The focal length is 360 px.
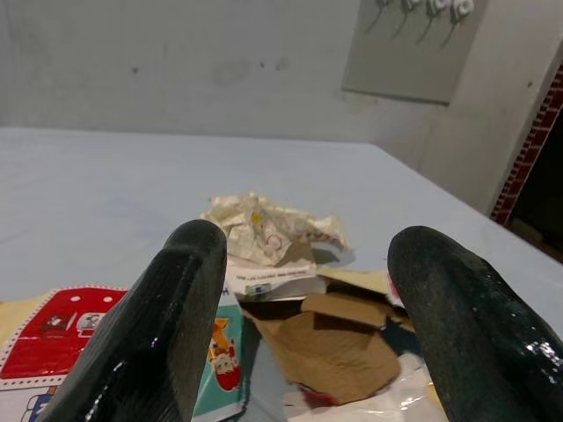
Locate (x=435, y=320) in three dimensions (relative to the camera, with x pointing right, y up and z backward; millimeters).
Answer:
(34, -25, -80)

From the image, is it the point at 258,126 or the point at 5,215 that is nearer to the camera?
the point at 5,215

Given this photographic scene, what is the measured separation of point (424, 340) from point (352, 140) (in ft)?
2.687

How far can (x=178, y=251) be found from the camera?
0.077 metres

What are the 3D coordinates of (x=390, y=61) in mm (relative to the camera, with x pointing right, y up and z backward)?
(242, 343, -818)

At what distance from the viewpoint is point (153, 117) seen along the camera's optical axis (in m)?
0.804

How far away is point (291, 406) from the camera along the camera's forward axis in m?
0.214

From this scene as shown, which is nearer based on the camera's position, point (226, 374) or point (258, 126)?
point (226, 374)

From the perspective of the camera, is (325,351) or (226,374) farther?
(325,351)

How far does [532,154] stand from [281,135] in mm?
690

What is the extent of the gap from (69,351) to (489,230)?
0.521m

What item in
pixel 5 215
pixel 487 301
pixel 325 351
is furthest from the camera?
pixel 5 215

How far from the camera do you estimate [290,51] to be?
81.1 cm

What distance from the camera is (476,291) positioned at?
0.068 m

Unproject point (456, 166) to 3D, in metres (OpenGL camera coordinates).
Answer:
(0.454, 0.116, -0.945)

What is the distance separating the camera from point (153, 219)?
400 mm

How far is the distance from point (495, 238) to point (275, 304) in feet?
1.192

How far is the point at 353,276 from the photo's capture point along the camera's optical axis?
0.285m

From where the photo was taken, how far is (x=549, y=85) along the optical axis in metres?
0.902

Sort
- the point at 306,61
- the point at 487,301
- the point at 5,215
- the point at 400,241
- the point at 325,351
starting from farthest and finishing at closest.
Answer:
the point at 306,61 > the point at 5,215 > the point at 325,351 > the point at 400,241 > the point at 487,301

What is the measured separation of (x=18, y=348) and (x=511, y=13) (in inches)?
41.43

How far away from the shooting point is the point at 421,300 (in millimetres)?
87

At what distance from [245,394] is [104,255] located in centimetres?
19.5
